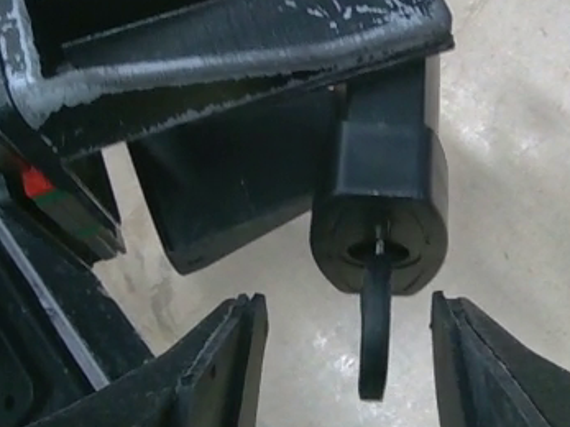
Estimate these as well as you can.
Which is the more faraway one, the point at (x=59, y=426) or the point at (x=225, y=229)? The point at (x=225, y=229).
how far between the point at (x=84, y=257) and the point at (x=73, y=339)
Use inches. 6.7 inches.
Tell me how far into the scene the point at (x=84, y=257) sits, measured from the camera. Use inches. 7.2 inches.
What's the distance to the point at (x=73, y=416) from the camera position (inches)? 3.4 inches.
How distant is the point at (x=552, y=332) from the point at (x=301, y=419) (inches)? 3.9 inches.
